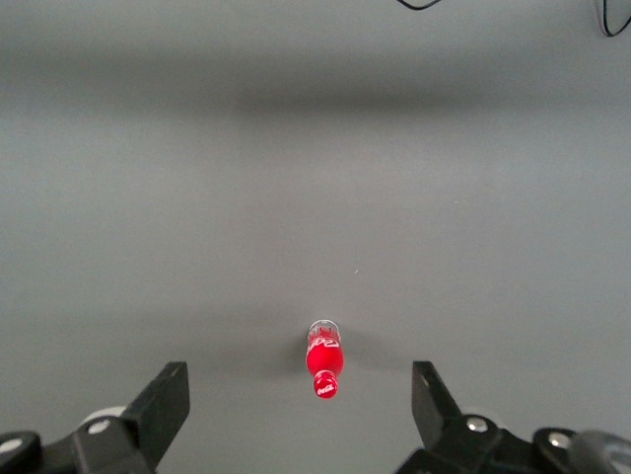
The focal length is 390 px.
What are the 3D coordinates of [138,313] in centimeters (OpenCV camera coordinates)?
(-29.6, 12.9, 63.6)

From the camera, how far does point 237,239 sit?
0.625 meters

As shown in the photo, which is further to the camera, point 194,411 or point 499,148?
point 194,411

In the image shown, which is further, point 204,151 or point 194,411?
point 194,411

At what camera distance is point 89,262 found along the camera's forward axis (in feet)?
2.058

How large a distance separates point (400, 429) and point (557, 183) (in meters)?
0.475

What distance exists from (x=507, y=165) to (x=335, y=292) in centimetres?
33.5

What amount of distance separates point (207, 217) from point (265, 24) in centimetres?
30.8

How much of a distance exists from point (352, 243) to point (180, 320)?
304 mm

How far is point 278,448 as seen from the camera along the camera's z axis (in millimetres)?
665

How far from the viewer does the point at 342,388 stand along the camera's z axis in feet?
2.157

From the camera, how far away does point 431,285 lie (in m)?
0.631

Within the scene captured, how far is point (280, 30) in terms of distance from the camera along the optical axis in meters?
0.595

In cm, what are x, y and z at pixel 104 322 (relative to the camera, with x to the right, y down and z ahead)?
(-35.3, 14.3, 63.8)

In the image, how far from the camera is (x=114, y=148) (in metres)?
0.612

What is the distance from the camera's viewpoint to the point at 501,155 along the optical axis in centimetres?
61.2

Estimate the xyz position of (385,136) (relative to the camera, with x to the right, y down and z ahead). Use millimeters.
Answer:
(101, -153, 613)

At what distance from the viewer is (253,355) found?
25.18 inches

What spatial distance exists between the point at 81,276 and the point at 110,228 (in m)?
0.093

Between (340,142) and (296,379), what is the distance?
39.1 centimetres

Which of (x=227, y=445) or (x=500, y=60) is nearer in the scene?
(x=500, y=60)
